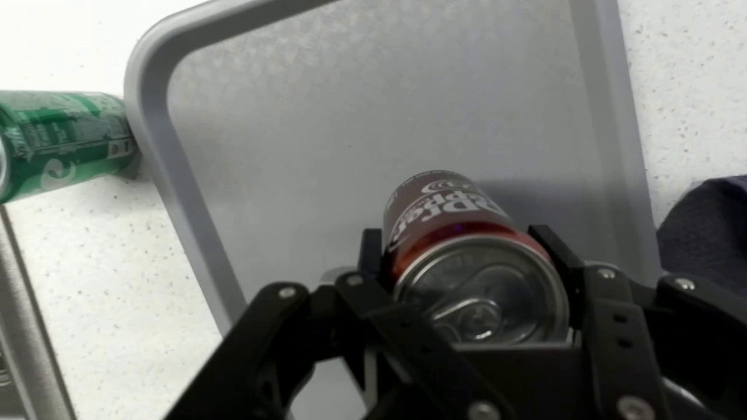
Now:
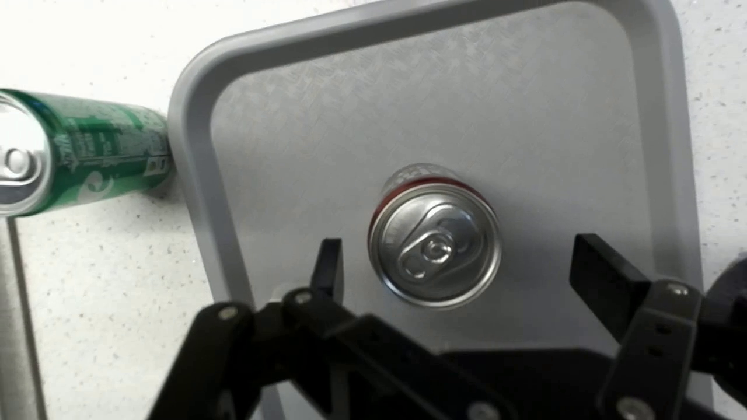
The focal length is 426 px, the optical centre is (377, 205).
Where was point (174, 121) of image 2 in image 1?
[131, 103]
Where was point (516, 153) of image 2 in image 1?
[462, 103]
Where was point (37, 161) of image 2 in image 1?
out of view
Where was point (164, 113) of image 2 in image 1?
[121, 96]
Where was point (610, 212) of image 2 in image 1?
[559, 154]
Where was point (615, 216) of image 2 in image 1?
[564, 157]
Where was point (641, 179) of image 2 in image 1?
[587, 119]
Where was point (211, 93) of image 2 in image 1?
[162, 73]
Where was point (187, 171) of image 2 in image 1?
[149, 151]
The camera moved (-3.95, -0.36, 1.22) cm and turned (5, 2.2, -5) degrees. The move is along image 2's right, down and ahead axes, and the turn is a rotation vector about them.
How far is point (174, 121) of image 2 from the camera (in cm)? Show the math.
Same point in image 1: (131, 103)
Lens distortion: small
Without the rotation = (131, 103) rotated by (-5, -2.2, 5) degrees = (122, 118)
Shift in x = 122 - 174 = -52 px
Pixels from centre = 122 - 377 = -255 px
Depth = (focal length * move right - pixels from centre * move ahead) / shift = (426 * (-3.95) - (-255) * 1.22) / (-52) = (-1682.7 - (-311.1)) / (-52) = -1371.6 / (-52) = 26.4 cm
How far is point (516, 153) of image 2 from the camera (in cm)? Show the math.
Same point in image 1: (462, 103)
Lens distortion: small
Without the rotation = (462, 103) rotated by (-5, -2.2, 5) degrees = (451, 149)
Shift in x = 451 - 516 = -65 px
Pixels from centre = 451 - 377 = 74 px
Depth = (focal length * move right - pixels from centre * move ahead) / shift = (426 * (-3.95) - 74 * 1.22) / (-65) = (-1682.7 - 90.28) / (-65) = -1772.98 / (-65) = 27.3 cm
